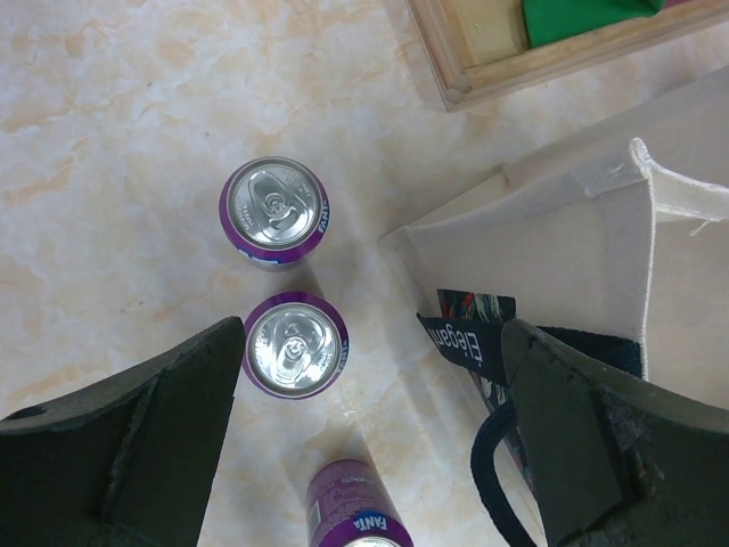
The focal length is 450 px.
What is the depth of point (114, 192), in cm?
34.3
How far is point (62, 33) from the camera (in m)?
0.341
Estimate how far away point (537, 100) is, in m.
0.411
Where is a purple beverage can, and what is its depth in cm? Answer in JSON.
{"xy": [275, 202], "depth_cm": 25.4}
